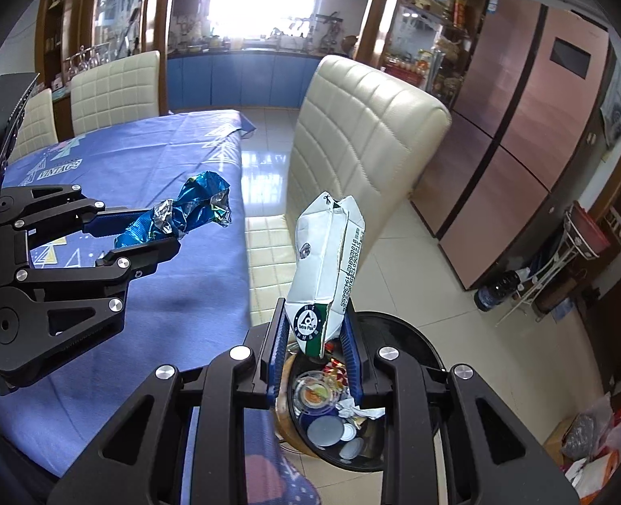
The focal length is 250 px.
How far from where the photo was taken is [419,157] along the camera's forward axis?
240 mm

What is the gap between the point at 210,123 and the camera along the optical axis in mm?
501

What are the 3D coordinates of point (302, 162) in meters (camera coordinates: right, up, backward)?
(-0.019, 0.203, -0.540)

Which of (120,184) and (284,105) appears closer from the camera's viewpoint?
(120,184)

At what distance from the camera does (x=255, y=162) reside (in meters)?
1.83

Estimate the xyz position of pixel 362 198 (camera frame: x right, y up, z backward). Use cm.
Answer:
(6.4, 6.8, -30.1)

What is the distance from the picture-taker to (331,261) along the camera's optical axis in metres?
0.10

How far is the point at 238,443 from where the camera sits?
47mm

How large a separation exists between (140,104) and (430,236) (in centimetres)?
173.4

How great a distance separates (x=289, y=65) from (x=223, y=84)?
821 millimetres

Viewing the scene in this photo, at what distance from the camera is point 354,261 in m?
0.10

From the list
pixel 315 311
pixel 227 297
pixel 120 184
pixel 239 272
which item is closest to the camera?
pixel 315 311

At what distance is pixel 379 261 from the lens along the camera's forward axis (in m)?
1.33

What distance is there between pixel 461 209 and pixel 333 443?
1.38 meters

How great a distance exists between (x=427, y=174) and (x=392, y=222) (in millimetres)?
434

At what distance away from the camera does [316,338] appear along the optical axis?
8.8 centimetres

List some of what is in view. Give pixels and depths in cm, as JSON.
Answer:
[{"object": "milk carton", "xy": [325, 271], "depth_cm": 9.6}, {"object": "trash bin", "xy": [399, 331], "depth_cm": 33.4}]
